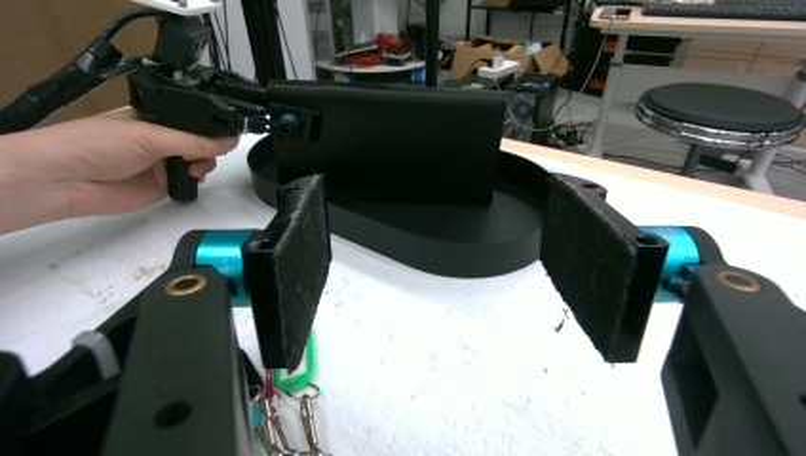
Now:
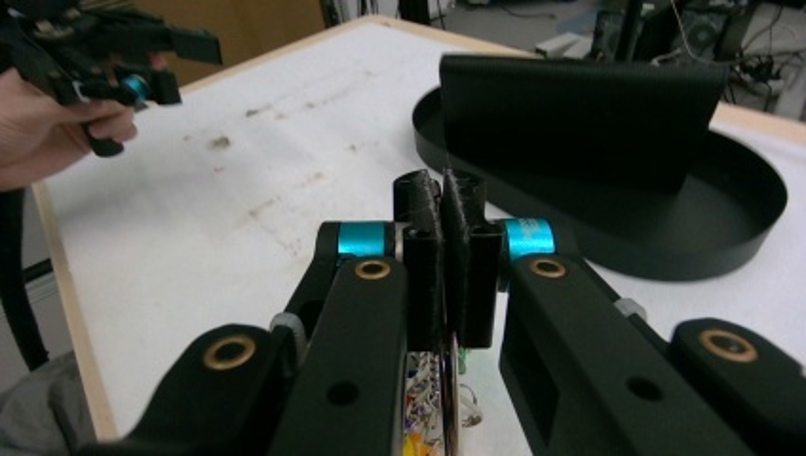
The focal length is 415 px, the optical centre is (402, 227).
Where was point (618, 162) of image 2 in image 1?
[437, 178]
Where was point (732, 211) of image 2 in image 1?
[531, 214]
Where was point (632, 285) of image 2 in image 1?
[452, 280]
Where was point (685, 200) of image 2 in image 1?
[495, 209]
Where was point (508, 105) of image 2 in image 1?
[334, 129]
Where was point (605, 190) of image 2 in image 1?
[430, 206]
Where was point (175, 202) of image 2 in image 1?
out of view
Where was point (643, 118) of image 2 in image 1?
[449, 136]
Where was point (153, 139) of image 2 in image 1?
out of view
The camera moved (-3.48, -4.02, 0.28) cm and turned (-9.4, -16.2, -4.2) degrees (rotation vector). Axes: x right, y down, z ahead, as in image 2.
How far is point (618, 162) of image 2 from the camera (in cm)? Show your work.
Match in image 1: (437, 178)
Lens distortion: small
Without the rotation = (437, 178) rotated by (9.4, 16.2, 4.2) degrees = (572, 108)
Parallax in y = 108 − 162 = -54 px
Pixels from centre = 108 − 227 = -119 px
Depth = (focal length × move down − pixels from centre × move ahead) ÷ parallax = (415 × (-4.02) − (-119) × 0.28) ÷ (-54) = (-1668.3 − (-33.32)) ÷ (-54) = -1634.98 ÷ (-54) = 30.3 cm
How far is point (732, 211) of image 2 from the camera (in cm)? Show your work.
Match in image 1: (531, 214)
Lens distortion: small
Without the rotation = (531, 214) rotated by (9.4, 16.2, 4.2) degrees = (684, 153)
Parallax in y = 153 − 211 = -58 px
Pixels from centre = 153 − 227 = -74 px
Depth = (focal length × move down − pixels from centre × move ahead) ÷ parallax = (415 × (-4.02) − (-74) × 0.28) ÷ (-58) = (-1668.3 − (-20.72)) ÷ (-58) = -1647.58 ÷ (-58) = 28.4 cm
